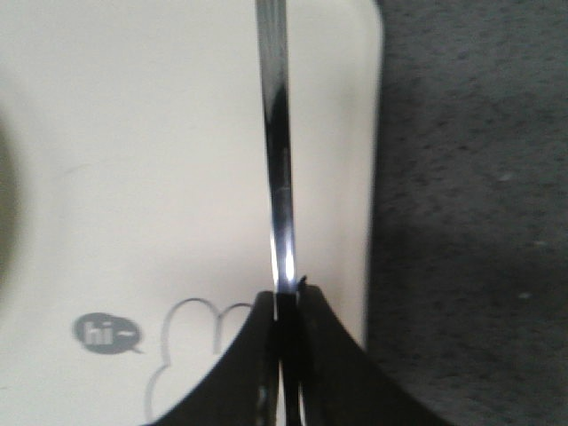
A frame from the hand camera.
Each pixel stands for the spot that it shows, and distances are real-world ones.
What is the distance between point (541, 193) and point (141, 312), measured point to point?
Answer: 18.4 cm
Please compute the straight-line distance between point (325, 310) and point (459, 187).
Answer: 12.1 cm
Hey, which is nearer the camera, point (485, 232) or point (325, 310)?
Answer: point (325, 310)
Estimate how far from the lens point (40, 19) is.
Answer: 21.2 cm
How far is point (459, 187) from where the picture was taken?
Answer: 19.4 cm
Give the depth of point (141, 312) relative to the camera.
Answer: 19.8 cm
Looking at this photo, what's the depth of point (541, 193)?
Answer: 19.2 cm
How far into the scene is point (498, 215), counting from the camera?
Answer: 19.2 cm
